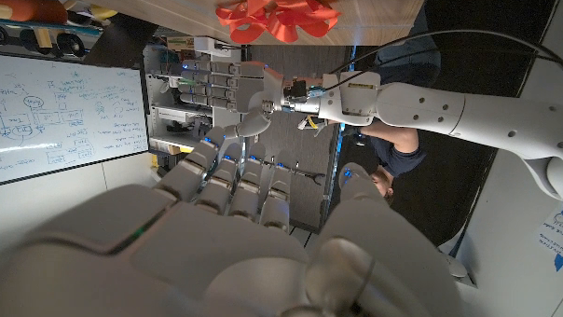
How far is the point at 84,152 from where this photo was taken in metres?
1.59

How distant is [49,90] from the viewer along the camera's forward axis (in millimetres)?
1378

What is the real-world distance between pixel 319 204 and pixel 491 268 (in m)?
1.20

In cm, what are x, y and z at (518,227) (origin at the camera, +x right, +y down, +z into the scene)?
(131.2, 35.2, 113.4)

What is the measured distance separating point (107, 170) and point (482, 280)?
2988 mm

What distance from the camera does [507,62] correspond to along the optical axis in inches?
51.58

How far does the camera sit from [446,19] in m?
1.33

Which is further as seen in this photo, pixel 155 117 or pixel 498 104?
pixel 155 117

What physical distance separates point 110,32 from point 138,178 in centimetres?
176.8

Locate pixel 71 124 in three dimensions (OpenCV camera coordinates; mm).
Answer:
(-1513, -224, 1496)

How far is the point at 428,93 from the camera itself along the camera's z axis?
0.28 m

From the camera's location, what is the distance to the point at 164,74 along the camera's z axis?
188.6 centimetres

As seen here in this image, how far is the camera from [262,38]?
2.330 ft

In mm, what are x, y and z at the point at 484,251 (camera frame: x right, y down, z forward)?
(1339, 568, 1347)

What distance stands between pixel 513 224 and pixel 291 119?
1.58 metres

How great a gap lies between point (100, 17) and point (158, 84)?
150.5 centimetres

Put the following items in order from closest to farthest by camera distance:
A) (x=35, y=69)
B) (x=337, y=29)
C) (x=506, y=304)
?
(x=337, y=29) → (x=506, y=304) → (x=35, y=69)

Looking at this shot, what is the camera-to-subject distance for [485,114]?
10.41 inches

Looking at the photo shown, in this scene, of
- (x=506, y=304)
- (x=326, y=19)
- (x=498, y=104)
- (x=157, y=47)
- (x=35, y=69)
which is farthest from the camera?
(x=157, y=47)

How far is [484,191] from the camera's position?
1.50m

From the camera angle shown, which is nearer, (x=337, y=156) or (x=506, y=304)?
(x=506, y=304)

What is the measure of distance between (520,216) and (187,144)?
237.6 centimetres

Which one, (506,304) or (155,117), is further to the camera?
(155,117)
